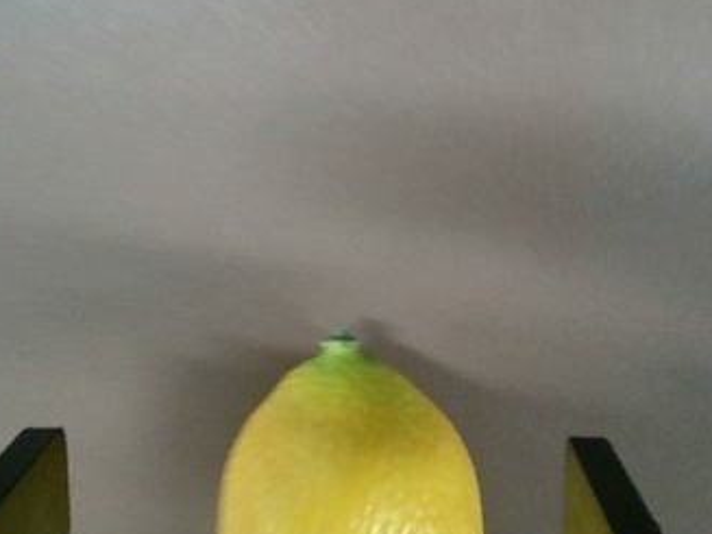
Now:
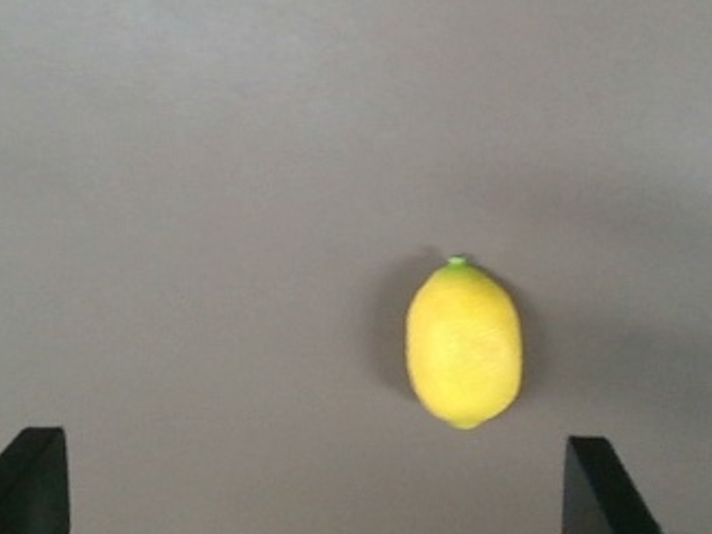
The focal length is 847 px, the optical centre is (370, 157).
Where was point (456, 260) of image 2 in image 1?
[338, 346]
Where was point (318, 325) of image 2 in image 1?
hidden
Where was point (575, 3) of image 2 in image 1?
out of view
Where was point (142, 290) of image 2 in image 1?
out of view
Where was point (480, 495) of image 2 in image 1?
out of view
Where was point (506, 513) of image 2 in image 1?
out of view
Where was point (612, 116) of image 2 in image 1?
out of view
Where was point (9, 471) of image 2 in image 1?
on the gripper
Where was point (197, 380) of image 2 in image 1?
out of view
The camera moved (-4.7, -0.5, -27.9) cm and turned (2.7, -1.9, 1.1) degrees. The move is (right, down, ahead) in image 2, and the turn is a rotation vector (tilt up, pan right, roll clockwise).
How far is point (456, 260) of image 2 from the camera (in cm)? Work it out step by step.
Match in image 1: (338, 346)
Lens distortion: small
With the camera's turn undone = (338, 346) rotated by (-2.7, 1.9, -1.1) degrees = (370, 389)
Shift in y = 389 - 260 = 129 px
Pixels from centre = 389 - 157 = 232 px
Depth = (focal length × move down - pixels from centre × move ahead) / shift = (847 × (-0.5) - 232 × (-27.9)) / 129 = (-423.5 - (-6472.8)) / 129 = 6049.3 / 129 = 46.9 cm
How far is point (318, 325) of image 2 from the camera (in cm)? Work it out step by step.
Match in image 1: hidden, so can't triangulate
Estimated depth ≈ 50.8 cm
